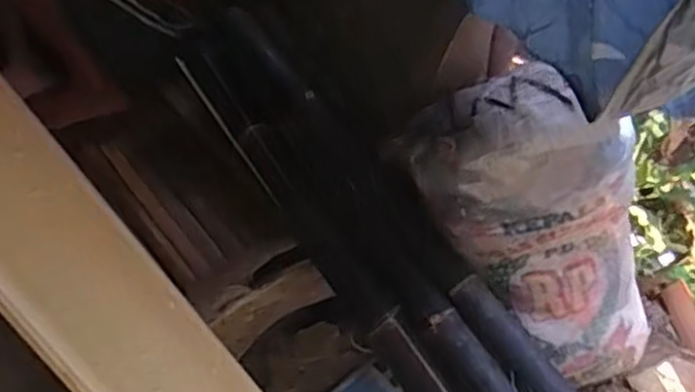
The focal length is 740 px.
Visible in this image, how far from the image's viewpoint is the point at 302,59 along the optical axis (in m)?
1.680

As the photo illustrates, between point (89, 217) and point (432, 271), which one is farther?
point (432, 271)

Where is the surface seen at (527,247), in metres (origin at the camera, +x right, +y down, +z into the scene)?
(0.311, 0.089, 1.263)

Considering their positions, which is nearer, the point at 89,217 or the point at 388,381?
the point at 89,217

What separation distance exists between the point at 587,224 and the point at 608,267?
168 mm

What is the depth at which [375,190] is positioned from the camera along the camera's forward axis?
1459 mm

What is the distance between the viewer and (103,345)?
1.314ft

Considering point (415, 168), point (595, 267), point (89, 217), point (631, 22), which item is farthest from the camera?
point (595, 267)

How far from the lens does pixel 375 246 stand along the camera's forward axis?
1.532 meters

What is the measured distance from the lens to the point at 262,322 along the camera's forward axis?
4.805 ft

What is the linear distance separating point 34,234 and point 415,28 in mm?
1268

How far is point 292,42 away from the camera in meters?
1.634

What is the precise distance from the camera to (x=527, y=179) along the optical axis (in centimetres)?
116.1

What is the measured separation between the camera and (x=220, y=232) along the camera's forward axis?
1.562 m

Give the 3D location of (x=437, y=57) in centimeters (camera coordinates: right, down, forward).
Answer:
(15.7, -24.0, 127.2)

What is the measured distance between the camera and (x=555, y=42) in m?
1.115

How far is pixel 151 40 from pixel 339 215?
55.1cm

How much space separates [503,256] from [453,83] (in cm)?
32.2

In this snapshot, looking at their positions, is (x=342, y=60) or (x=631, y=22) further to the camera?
(x=342, y=60)

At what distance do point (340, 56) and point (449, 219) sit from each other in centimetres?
57.9

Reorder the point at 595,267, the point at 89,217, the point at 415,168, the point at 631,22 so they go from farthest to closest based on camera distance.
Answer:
the point at 595,267, the point at 415,168, the point at 631,22, the point at 89,217

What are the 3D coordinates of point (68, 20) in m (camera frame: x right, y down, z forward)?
(-0.570, -0.358, 1.527)

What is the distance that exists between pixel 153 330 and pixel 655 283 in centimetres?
161.4
